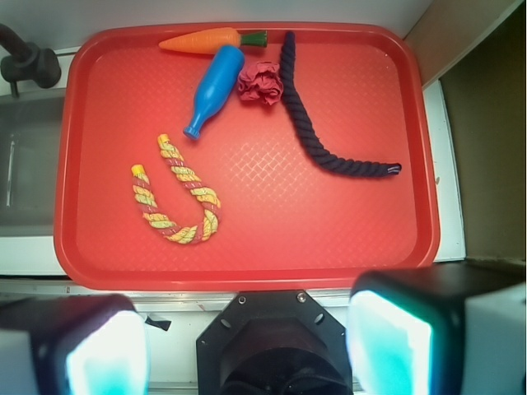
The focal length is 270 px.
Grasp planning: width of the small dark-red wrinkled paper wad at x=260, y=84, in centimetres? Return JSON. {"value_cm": 4.6}
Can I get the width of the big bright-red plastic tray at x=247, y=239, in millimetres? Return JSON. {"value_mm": 398}
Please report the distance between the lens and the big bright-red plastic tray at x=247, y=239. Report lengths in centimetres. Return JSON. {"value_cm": 28.3}
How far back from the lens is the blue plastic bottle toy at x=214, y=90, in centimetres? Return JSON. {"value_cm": 27.7}
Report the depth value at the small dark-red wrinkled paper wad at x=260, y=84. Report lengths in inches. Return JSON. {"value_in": 10.8}
